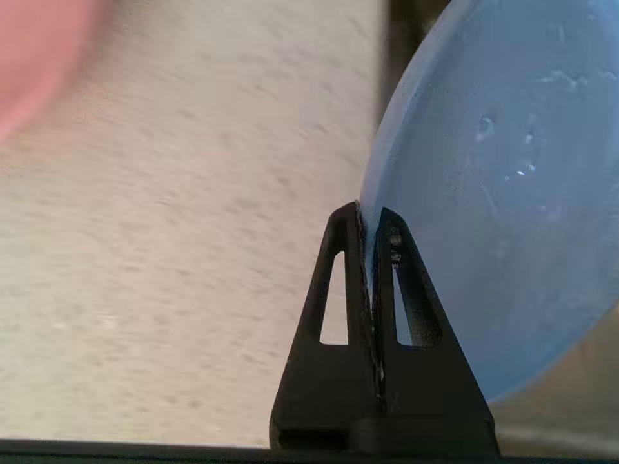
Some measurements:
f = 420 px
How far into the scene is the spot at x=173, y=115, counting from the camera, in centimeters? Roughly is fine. 20 cm
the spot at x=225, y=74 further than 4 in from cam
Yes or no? Yes
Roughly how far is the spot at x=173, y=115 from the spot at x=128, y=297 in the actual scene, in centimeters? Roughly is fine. 10 cm
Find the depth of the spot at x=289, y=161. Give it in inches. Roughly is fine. 8 in
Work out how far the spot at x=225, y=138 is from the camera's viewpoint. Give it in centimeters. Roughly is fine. 20 cm
